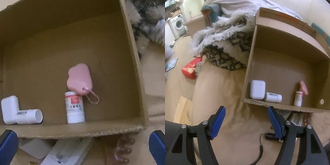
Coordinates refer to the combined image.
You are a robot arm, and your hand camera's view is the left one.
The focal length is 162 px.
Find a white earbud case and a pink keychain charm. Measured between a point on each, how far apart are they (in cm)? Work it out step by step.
White earbud case: at (9, 106), depth ≈ 28.6 cm
Pink keychain charm: at (79, 81), depth ≈ 23.1 cm
Gap across the image ≈ 14.5 cm
Depth gap = 28.6 - 23.1 = 5.5 cm
Straight-line distance = sqrt(gap across the image^2 + depth gap^2) = sqrt(14.5^2 + 5.5^2) = 15.5 cm
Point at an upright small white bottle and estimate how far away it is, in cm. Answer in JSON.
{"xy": [74, 107], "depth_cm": 23.3}
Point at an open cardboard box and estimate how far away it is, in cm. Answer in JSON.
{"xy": [134, 51], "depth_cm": 13.8}
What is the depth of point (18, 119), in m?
0.268
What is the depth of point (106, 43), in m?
0.251
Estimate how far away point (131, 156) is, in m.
0.197
